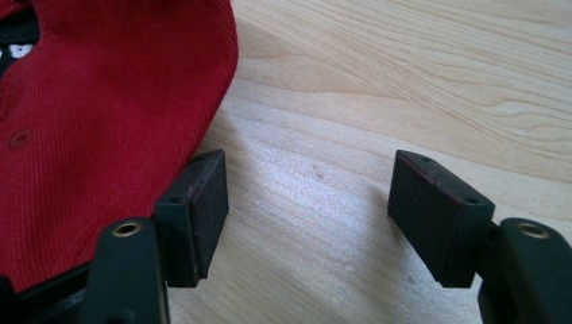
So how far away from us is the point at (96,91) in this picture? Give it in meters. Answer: 0.115 m
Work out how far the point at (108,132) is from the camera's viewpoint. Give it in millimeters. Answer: 106 mm
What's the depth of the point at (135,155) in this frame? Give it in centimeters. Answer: 10.2 cm
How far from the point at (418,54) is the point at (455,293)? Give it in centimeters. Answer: 11.1 cm
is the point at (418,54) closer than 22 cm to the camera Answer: yep
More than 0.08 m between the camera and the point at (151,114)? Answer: yep
